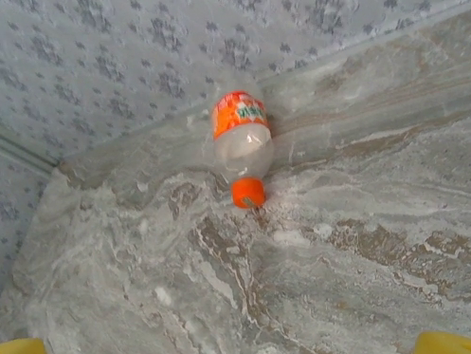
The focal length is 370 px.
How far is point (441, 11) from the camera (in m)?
0.335
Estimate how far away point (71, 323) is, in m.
0.484
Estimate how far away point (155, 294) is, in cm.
40.4
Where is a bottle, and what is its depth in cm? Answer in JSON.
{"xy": [241, 131], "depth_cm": 35.7}
